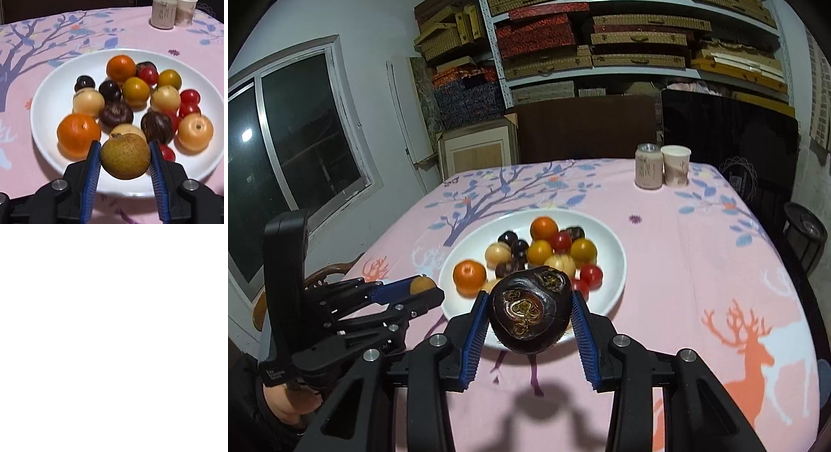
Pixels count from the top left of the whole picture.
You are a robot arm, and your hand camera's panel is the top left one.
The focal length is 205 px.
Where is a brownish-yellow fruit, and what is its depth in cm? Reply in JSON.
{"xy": [125, 155], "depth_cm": 10.7}
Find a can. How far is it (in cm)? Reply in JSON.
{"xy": [163, 11], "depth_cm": 48.9}
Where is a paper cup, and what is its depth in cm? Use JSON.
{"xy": [185, 9], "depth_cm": 51.0}
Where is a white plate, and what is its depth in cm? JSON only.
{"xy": [48, 90], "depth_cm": 26.9}
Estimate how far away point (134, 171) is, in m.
0.106
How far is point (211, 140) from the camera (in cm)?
23.4
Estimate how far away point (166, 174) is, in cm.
8.6
